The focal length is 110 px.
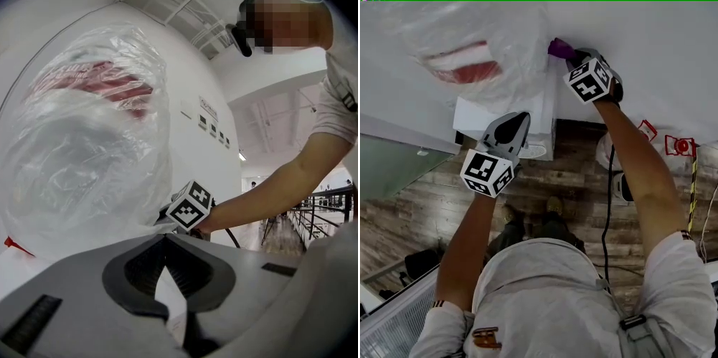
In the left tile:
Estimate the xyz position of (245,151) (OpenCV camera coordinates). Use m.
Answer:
(3.528, -1.412, 5.283)

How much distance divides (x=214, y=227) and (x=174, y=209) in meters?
0.107

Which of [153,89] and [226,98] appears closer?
[153,89]

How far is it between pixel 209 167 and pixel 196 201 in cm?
51.6

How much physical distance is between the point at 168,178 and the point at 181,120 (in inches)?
13.38

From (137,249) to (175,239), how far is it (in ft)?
0.123

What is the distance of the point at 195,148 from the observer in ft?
1.971

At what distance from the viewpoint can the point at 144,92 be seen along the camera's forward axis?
0.115 meters

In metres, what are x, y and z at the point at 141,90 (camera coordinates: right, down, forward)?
(-0.044, -0.114, 0.111)

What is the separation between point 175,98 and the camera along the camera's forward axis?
53.4cm

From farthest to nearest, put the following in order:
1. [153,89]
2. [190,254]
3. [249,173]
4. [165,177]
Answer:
1. [249,173]
2. [165,177]
3. [153,89]
4. [190,254]

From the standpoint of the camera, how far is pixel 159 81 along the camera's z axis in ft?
0.456

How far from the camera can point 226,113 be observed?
1.156 meters

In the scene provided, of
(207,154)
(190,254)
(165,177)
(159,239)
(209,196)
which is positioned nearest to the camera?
(190,254)

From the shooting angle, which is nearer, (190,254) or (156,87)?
(190,254)

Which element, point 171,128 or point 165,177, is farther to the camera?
point 171,128

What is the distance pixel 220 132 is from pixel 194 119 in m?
0.369

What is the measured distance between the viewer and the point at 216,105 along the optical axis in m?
0.952

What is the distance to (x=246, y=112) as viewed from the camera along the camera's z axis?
279.0cm

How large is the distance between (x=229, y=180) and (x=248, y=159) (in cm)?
608.7

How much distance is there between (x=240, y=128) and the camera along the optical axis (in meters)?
3.551

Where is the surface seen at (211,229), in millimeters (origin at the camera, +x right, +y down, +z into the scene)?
(79, 121, 245)

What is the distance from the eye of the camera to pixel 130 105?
10.1cm
